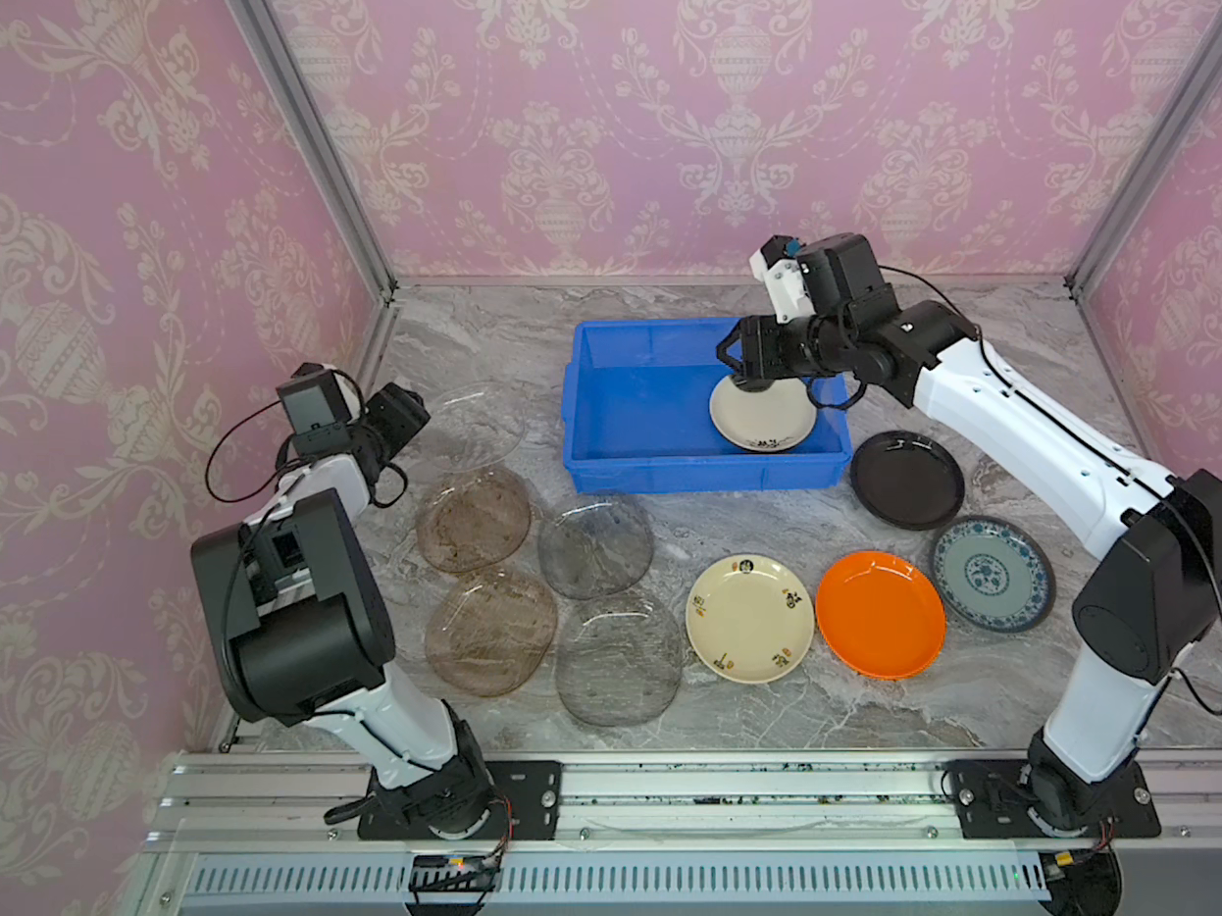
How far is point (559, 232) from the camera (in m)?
1.199
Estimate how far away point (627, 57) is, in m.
0.968
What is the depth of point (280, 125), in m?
0.989
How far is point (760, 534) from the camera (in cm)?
94.9
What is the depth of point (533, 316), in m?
1.195
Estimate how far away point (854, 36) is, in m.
0.941
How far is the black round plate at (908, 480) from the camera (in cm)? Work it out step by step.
True size ≈ 14.7 cm
Edge pixels: (867, 439), (948, 520)
Size in the image = √((948 − 867)² + (520 − 439)²) = 115 px
Focal length ≈ 730 px
Distance from the camera = focal length × true size / size in the image = 730 × 14.7 / 115 = 93.3 cm
